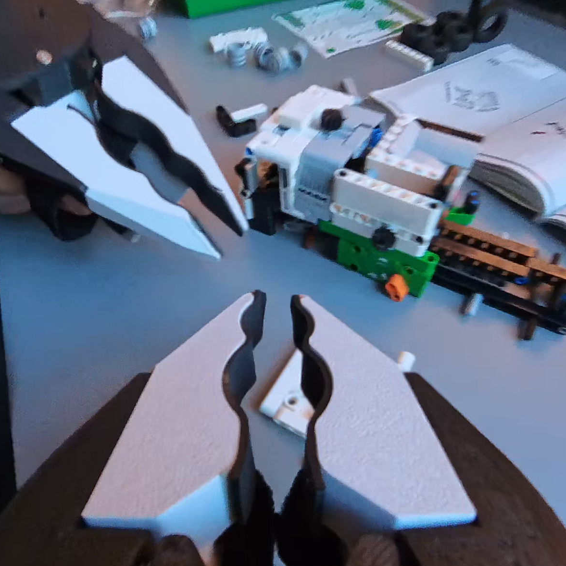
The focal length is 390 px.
[request] Need depth of pixel column 515, row 429 from the camera. In cm, please. Answer in a sentence.
[reply] The estimated depth of pixel column 515, row 429 from the camera is 18.3 cm.
[request] If I'm looking through this camera, how far away is pixel column 374, row 100? In cm, please. Answer in a sentence.
[reply] Looking through the camera, pixel column 374, row 100 is about 36.5 cm away.
[request] What's the depth of pixel column 479, row 100 in this frame? In cm, please. Answer in a sentence.
[reply] Relative to the camera, pixel column 479, row 100 sits at a depth of 36.2 cm.
[request] Which is nearest the camera out of pixel column 414, row 124 and pixel column 189, row 49? Answer in a sentence.
[reply] The nearer to the camera, of pixel column 414, row 124 and pixel column 189, row 49, is pixel column 414, row 124.
[request] Not the pixel distance, the real one: how far is pixel column 189, row 49 from pixel column 441, row 205? In cm, please. Answer in a sentence.
[reply] The real-world distance between pixel column 189, row 49 and pixel column 441, row 205 is approximately 37.3 cm.
[request] depth from camera for pixel column 441, row 205
In cm, please. Answer in a sentence.
[reply] The camera is separated from pixel column 441, row 205 by 19.1 cm.
[request] What depth does the camera see pixel column 111, row 171 at? In cm, please. Answer in a sentence.
[reply] In camera coordinates, pixel column 111, row 171 has a depth of 18.4 cm.
